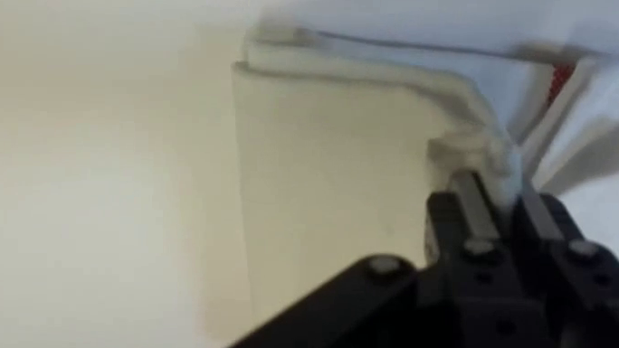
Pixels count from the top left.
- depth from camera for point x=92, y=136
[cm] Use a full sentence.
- Looking through the camera, point x=92, y=136 is about 29.6 cm away.
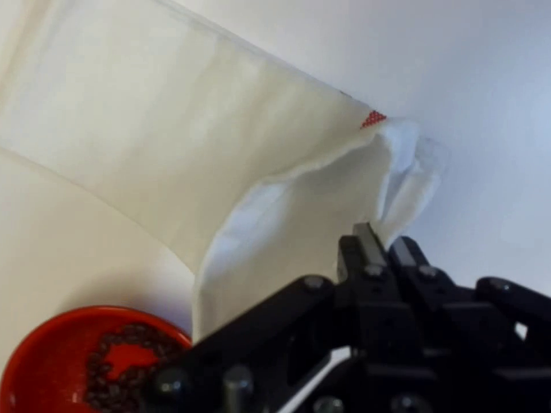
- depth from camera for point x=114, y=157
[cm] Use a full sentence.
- Looking through the camera, point x=114, y=157 is about 32.4 cm away.
